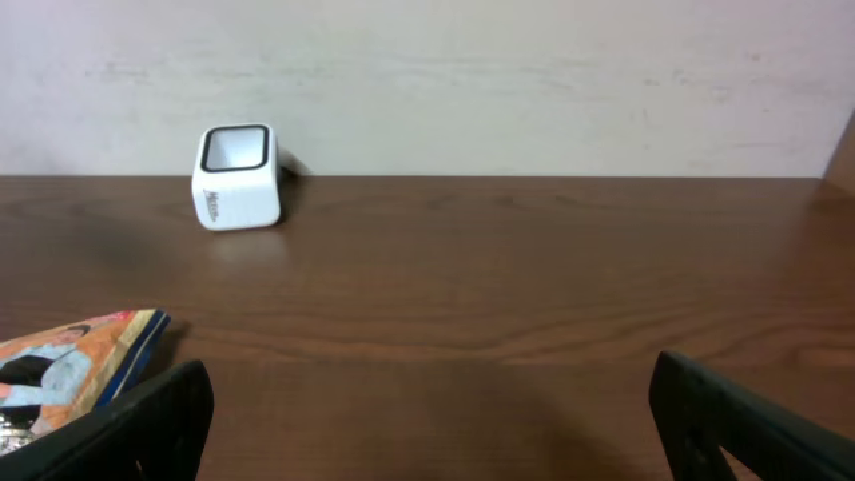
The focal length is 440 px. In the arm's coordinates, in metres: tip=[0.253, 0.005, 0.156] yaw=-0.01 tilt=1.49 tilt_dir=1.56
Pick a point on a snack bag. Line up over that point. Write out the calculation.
Snack bag: at (70, 366)
Spot straight below the gripper: below the image
Gap right in the image ≈ -0.206 m
Gap up in the image ≈ 0.112 m
Image right, in the arm's axes = (cos(yaw), sin(yaw)) = (cos(-0.01), sin(-0.01)) = (1.000, -0.010)
Image up, in the arm's axes = (-sin(yaw), cos(yaw)) = (0.010, 1.000)
Move = gap right * image right + gap up * image up = -0.206 * (1.000, -0.010) + 0.112 * (0.010, 1.000) = (-0.205, 0.114) m
New position = tip + move = (0.253, 0.005) + (-0.205, 0.114) = (0.048, 0.119) m
Distance to move = sqrt((-0.205)^2 + 0.114^2) = 0.235 m
Already lined up (within 0.02 m)? 0.235 >= 0.02, so no
